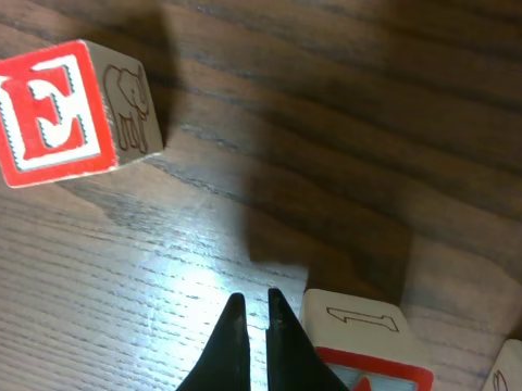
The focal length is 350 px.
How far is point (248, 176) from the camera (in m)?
0.108
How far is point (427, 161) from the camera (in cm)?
10.0
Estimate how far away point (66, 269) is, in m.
0.123
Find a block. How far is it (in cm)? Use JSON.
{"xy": [65, 93], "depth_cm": 7.8}
